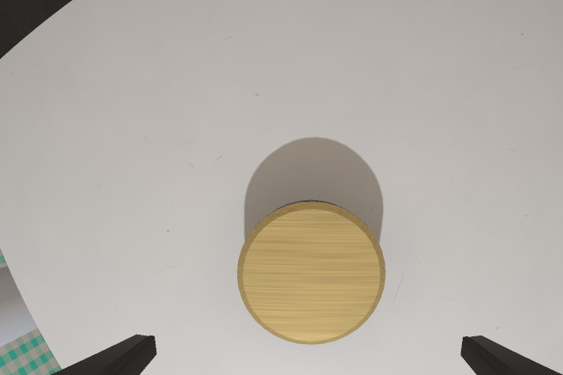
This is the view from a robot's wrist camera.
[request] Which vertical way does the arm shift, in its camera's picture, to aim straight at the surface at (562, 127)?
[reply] Up
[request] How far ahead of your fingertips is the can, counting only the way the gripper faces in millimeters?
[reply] 111 millimetres
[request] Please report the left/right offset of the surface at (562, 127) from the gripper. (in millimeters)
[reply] Right: 194 millimetres
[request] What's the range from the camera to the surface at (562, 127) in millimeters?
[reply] 247 millimetres
